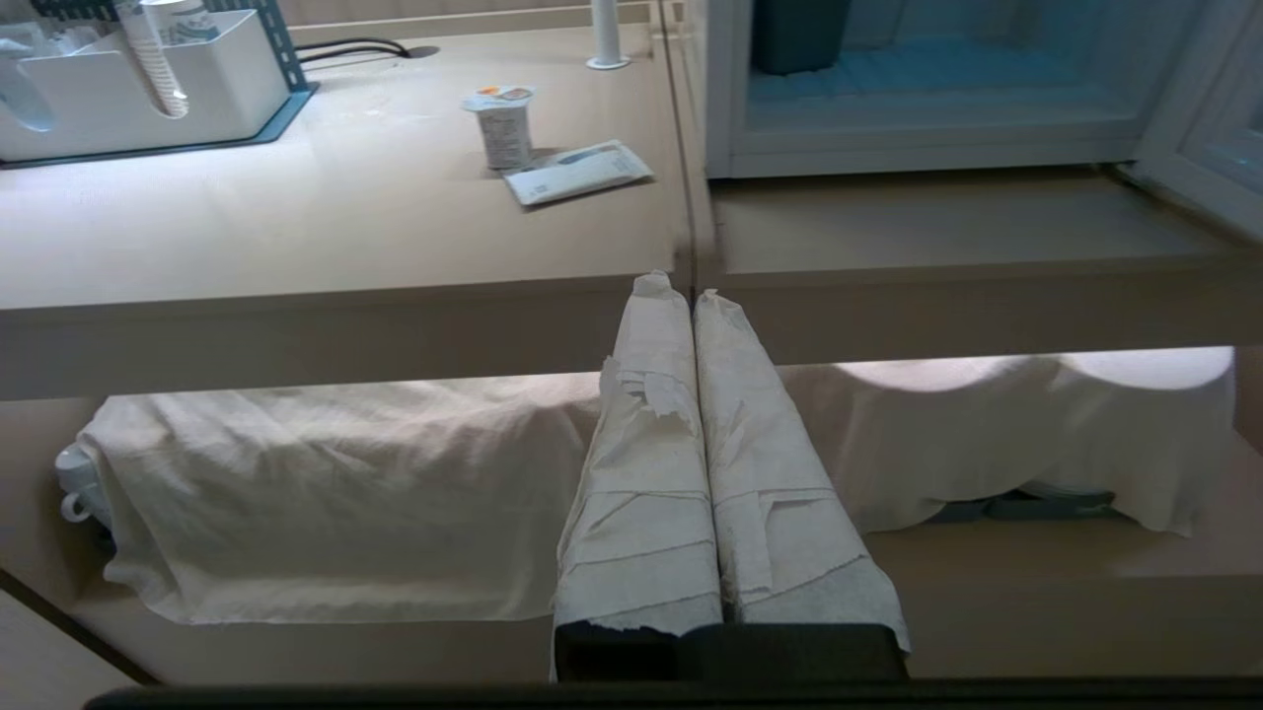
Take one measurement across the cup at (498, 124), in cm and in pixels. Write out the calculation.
Physical size ≈ 7.7 cm
Opposite edges: (498, 87), (498, 171)
Size in the image = 171 - 87 = 84 px
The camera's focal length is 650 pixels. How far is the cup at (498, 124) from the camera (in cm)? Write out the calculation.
Depth = focal length × physical size / size in the image = 650 × 7.7 / 84 = 59.6 cm
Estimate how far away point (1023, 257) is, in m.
0.468
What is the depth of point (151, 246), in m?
0.547
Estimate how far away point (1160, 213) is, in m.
0.501
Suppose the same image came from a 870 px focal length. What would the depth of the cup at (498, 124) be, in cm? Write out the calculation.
Depth = focal length × physical size / size in the image = 870 × 7.7 / 84 = 79.8 cm
